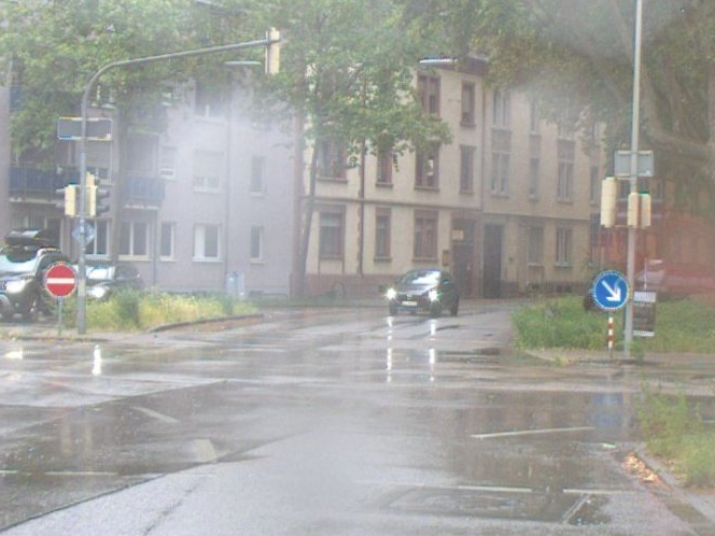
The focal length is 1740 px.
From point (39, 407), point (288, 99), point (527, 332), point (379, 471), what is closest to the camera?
point (379, 471)

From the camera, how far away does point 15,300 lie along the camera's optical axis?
1283 inches

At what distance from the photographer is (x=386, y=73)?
70.0 meters

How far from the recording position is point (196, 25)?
193ft

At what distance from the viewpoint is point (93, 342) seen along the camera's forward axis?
3196 cm

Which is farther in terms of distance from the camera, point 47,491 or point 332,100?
point 332,100

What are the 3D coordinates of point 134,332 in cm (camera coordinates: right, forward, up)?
(-476, 3723, -131)

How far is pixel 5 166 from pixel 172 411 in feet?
98.6

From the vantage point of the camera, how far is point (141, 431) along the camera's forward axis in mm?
32685

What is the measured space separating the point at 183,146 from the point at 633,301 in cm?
4114

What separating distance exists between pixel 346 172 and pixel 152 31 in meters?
26.1

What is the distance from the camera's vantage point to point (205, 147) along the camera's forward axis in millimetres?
70483

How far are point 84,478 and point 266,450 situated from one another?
787 inches

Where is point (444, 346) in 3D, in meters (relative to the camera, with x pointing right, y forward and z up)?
(1.53, 30.52, -1.30)

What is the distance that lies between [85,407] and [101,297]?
515cm

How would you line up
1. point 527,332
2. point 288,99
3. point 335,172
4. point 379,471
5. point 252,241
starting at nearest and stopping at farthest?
point 379,471 < point 527,332 < point 288,99 < point 252,241 < point 335,172

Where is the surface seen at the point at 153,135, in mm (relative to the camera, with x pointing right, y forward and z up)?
(-6595, 56630, 4115)

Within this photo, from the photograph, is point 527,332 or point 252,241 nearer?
point 527,332

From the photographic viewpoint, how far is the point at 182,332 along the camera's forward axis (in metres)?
37.2

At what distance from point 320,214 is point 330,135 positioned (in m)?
10.6

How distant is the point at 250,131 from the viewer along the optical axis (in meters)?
72.9

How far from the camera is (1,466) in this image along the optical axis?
1278 inches

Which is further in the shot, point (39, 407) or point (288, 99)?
point (288, 99)
